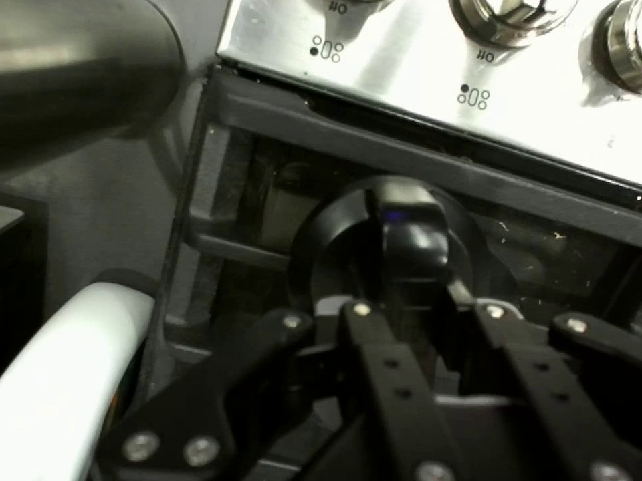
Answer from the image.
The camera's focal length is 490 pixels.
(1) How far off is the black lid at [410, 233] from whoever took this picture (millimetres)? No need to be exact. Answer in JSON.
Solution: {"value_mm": 154}
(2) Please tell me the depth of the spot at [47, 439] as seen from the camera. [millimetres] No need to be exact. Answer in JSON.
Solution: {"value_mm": 208}
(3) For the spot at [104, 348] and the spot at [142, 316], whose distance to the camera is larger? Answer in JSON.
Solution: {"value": "spot at [142, 316]"}
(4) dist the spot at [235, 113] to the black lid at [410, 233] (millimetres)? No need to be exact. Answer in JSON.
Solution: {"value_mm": 92}
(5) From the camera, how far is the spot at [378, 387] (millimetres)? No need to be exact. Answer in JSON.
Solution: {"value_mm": 90}
